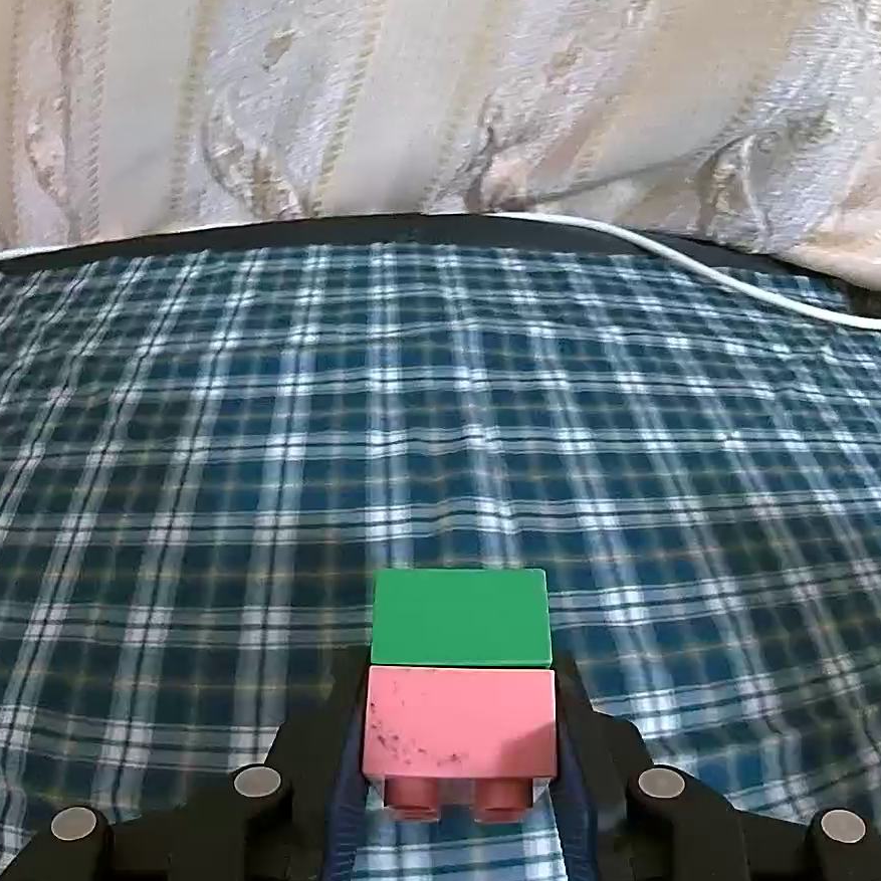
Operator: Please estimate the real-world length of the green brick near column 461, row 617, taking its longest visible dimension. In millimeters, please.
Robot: 31 mm
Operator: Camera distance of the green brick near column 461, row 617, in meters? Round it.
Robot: 0.11 m
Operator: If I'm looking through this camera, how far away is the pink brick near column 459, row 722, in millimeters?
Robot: 97 mm
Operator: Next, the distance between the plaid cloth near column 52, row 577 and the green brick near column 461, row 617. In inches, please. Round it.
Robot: 6 in
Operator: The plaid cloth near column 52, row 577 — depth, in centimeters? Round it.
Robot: 18 cm
